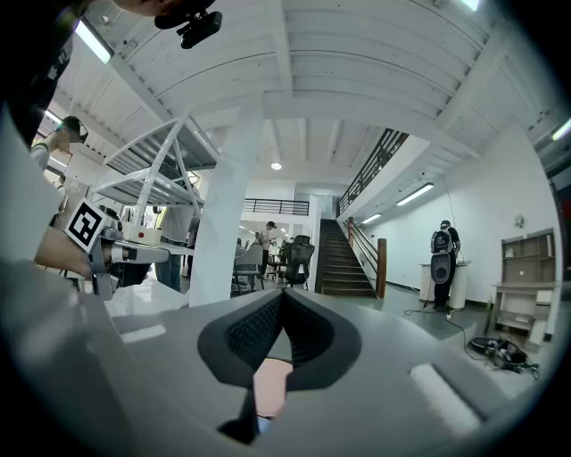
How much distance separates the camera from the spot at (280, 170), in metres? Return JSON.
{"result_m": 7.479}
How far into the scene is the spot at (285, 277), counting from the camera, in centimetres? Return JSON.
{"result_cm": 221.1}
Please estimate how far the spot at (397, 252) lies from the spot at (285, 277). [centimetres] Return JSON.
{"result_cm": 355.7}
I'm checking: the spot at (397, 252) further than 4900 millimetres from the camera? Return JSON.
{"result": false}
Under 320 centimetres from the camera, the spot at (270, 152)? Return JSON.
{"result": false}
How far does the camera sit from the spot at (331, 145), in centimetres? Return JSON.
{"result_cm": 593.0}
